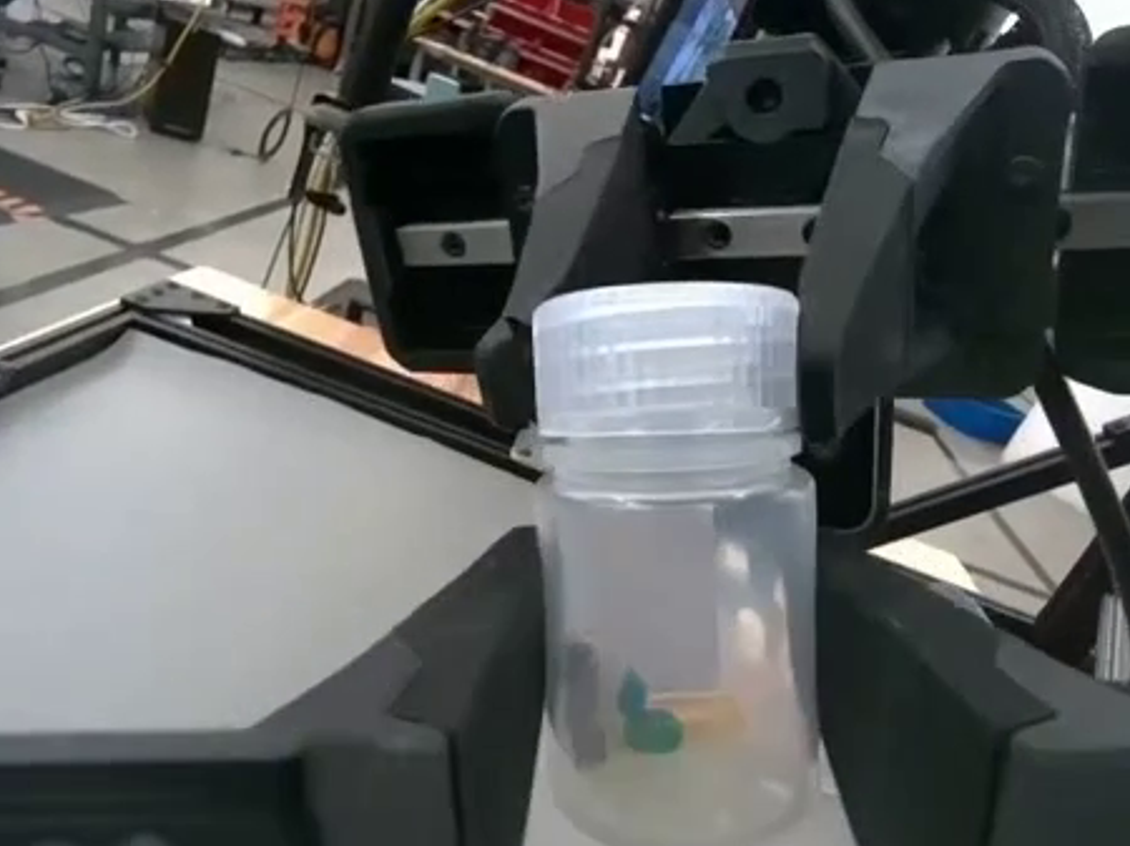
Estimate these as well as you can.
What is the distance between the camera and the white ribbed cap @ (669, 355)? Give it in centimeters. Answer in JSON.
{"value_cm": 8.5}

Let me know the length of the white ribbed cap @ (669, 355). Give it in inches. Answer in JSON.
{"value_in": 1.2}

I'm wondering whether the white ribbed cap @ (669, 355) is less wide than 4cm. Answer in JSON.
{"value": true}

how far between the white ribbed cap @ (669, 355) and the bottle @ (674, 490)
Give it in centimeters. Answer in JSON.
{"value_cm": 1.5}

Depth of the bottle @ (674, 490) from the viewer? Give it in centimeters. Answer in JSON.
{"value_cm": 8.8}

